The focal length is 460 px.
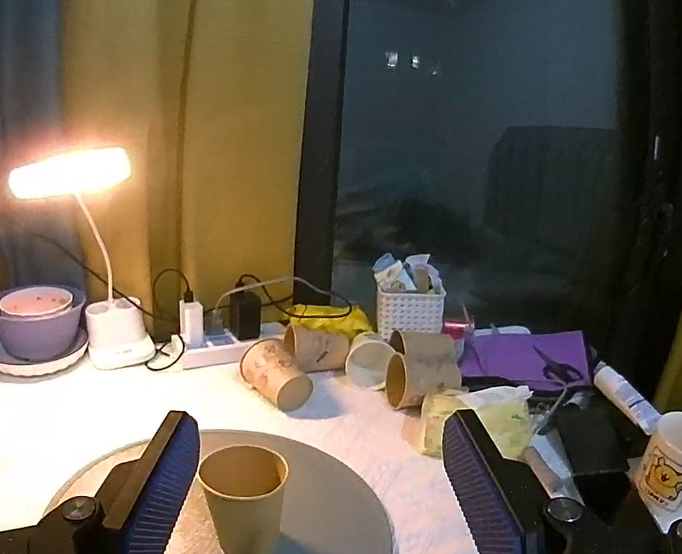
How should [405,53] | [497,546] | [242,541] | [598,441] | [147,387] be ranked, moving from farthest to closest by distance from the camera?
[405,53], [147,387], [598,441], [242,541], [497,546]

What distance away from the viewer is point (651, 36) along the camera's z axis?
849 mm

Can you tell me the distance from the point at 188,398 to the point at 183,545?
26.1 centimetres

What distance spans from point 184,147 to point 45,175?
0.231m

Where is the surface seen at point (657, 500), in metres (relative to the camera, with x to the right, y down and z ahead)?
(0.328, 0.223, 0.352)

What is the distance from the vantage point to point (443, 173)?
954mm

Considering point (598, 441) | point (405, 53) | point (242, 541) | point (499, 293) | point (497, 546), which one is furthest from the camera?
point (499, 293)

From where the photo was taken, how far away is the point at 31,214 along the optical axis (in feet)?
2.042

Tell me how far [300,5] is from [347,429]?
62.3 cm

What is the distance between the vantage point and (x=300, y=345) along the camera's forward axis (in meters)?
0.638

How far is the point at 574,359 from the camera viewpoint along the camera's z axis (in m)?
0.634

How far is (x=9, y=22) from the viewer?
0.501m

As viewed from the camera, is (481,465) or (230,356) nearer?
(481,465)

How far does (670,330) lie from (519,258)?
45.2cm

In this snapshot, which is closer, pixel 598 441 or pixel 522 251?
pixel 598 441

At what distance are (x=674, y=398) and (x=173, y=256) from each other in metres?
1.157

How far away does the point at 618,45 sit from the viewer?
0.987 meters

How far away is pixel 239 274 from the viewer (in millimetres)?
720

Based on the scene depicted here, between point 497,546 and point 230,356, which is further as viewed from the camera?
point 230,356

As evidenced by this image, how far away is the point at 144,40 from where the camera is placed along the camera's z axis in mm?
571

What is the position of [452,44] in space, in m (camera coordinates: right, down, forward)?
(0.242, -0.500, 0.893)

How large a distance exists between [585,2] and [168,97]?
105.2 centimetres

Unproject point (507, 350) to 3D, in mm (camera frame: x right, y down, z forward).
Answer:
(257, 111, 676)
